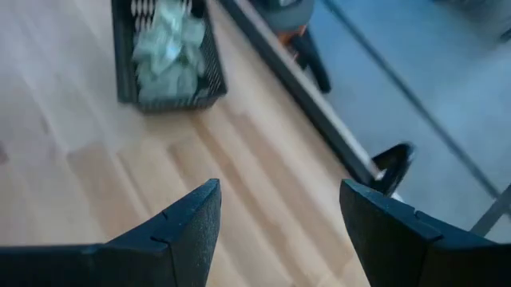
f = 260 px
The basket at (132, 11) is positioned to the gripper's left.
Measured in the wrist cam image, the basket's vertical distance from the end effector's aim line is 10 cm up.
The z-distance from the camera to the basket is 32 cm.
